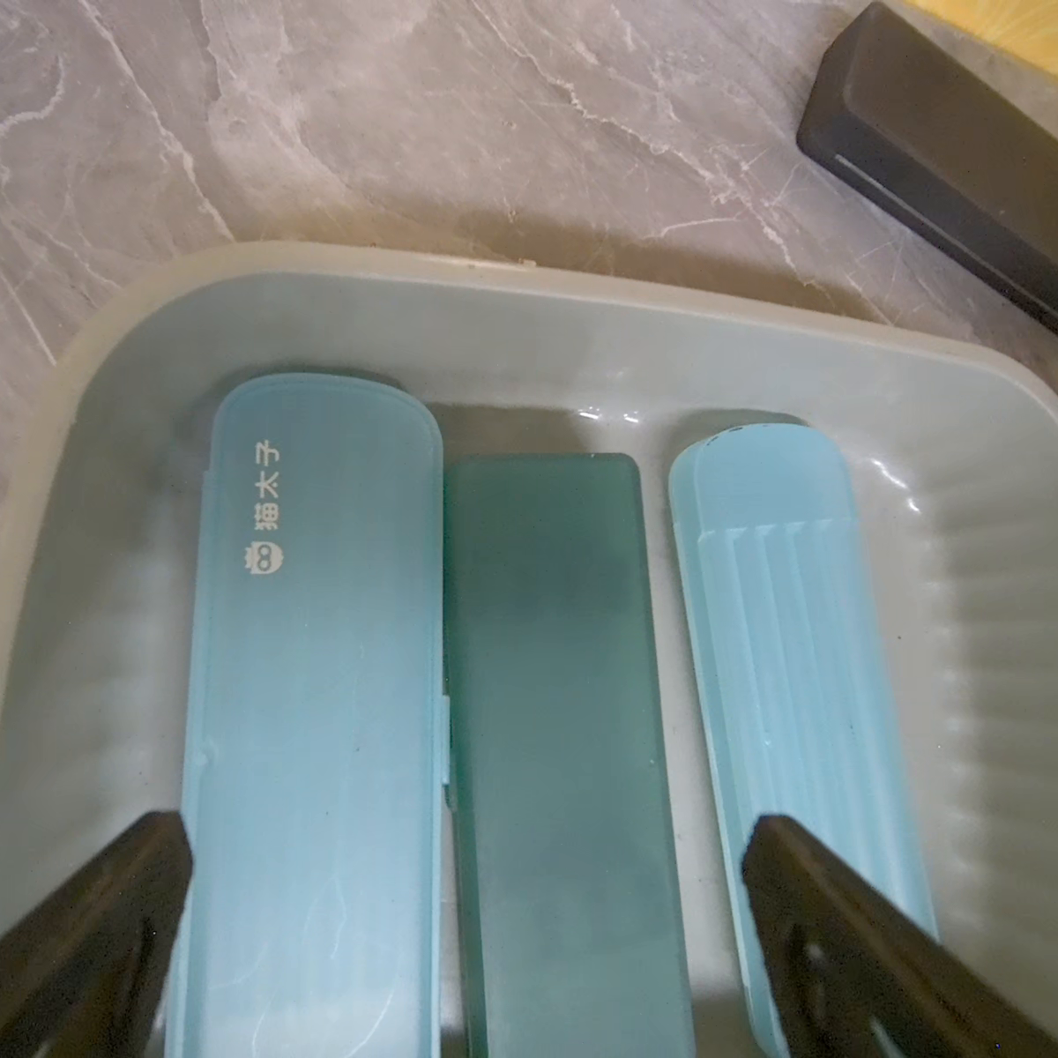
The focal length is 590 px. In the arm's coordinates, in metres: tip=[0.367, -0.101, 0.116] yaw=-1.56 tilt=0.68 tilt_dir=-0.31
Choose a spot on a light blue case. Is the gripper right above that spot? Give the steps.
Light blue case: pixel (307, 949)
Spot straight below the gripper: (385, 743)
Gap right in the picture ≈ -0.021 m
Gap up in the picture ≈ -0.051 m
Picture right, in the arm's axes = (cos(yaw), sin(yaw)) = (cos(-1.56), sin(-1.56)) = (0.011, -1.000)
Picture up, in the arm's axes = (-sin(yaw), cos(yaw)) = (1.000, 0.011)
Move = gap right · picture right + gap up · picture up = -0.021 · (0.011, -1.000) + (-0.051) · (1.000, 0.011) = (-0.051, 0.020) m
Target = tip + move = (0.367, -0.101) + (-0.051, 0.020) = (0.316, -0.081) m
Length of the move = √((-0.051)² + 0.020²) = 0.055 m
Lined up (within 0.02 m)? 0.055 ≥ 0.02, so no
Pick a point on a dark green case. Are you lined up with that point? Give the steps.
Dark green case: pixel (560, 784)
Spot straight below the gripper: (385, 743)
Gap right in the picture ≈ 0.056 m
Gap up in the picture ≈ -0.014 m
Picture right, in the arm's axes = (cos(yaw), sin(yaw)) = (cos(-1.56), sin(-1.56)) = (0.011, -1.000)
Picture up, in the arm's axes = (-sin(yaw), cos(yaw)) = (1.000, 0.011)
Move = gap right · picture right + gap up · picture up = 0.056 · (0.011, -1.000) + (-0.014) · (1.000, 0.011) = (-0.013, -0.056) m
Target = tip + move = (0.367, -0.101) + (-0.013, -0.056) = (0.354, -0.157) m
Length of the move = √((-0.013)² + (-0.056)²) = 0.057 m
Lined up (within 0.02 m)? 0.057 ≥ 0.02, so no
